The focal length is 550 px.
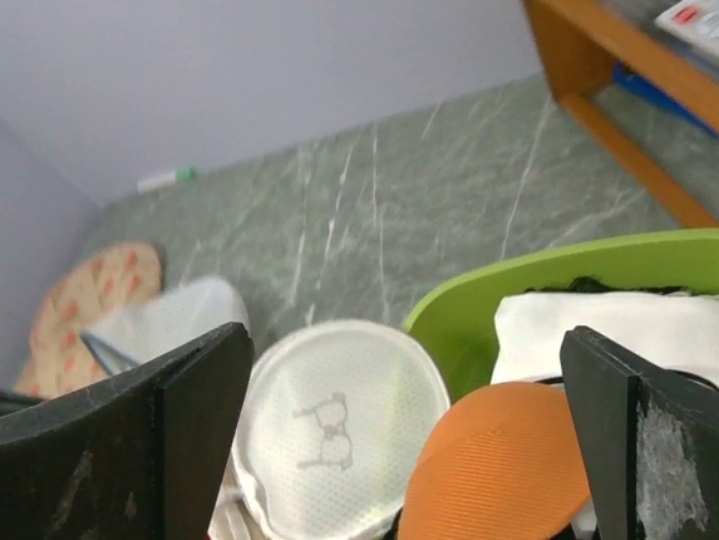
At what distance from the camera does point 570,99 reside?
53.1 cm

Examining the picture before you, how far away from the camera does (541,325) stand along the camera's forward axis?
1.152 feet

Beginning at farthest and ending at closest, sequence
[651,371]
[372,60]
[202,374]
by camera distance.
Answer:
1. [372,60]
2. [202,374]
3. [651,371]

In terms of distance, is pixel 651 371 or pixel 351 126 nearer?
pixel 651 371

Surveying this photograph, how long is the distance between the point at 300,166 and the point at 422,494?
543 mm

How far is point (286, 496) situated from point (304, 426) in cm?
4.7

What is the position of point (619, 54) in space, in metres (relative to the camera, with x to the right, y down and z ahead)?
(0.172, -0.143, 0.342)

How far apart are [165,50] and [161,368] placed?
0.688 metres

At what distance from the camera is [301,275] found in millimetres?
627

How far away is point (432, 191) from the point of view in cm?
59.4

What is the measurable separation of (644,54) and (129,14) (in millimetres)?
587

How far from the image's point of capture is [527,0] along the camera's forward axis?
0.459m

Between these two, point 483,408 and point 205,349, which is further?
point 483,408

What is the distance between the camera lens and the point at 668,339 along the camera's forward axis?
304 mm

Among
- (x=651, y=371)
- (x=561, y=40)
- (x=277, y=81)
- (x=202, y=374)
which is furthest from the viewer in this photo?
(x=277, y=81)

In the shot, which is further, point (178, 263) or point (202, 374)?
point (178, 263)

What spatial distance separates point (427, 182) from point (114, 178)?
586 millimetres

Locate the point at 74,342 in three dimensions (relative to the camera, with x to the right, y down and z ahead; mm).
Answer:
(-362, 93, 744)

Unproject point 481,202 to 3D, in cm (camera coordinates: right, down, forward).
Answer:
(12.5, -6.9, 54.8)

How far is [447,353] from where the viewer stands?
1.414 feet

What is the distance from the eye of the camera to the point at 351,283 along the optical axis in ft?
1.907

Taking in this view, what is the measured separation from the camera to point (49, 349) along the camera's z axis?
749 millimetres

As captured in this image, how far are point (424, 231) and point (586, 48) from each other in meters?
0.238
